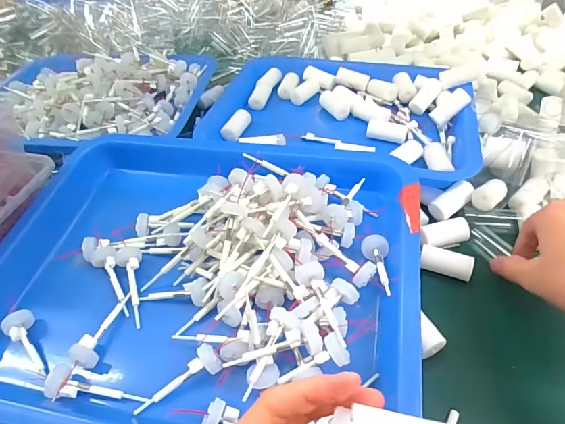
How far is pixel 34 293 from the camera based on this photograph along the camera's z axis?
0.33 metres

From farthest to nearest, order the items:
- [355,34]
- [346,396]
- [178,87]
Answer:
[355,34], [178,87], [346,396]

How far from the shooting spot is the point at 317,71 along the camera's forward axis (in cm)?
50.9

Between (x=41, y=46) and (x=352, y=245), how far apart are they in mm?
626

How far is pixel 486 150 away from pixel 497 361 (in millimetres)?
215

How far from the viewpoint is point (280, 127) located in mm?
454

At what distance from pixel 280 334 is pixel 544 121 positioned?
38.2 centimetres

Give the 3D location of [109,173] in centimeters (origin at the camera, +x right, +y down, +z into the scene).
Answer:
(-18.1, -4.0, 41.4)

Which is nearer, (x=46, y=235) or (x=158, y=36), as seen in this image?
(x=46, y=235)

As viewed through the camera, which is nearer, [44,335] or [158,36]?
[44,335]

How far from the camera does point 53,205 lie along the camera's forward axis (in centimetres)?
36.0

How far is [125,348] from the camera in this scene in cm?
29.9

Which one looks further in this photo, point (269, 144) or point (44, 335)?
point (269, 144)

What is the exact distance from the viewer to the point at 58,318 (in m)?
0.33

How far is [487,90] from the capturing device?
0.48 metres

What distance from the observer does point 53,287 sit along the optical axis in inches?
13.07

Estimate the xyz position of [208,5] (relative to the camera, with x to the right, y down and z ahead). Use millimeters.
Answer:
(-134, -374, 713)

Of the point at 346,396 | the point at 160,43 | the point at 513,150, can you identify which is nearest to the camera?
the point at 346,396

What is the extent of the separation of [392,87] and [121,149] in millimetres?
320

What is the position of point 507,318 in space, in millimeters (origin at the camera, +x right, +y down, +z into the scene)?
(170, 80, 298)

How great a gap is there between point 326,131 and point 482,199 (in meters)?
0.18

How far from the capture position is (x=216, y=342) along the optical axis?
27.7 centimetres

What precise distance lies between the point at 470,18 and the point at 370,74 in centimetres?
25.9
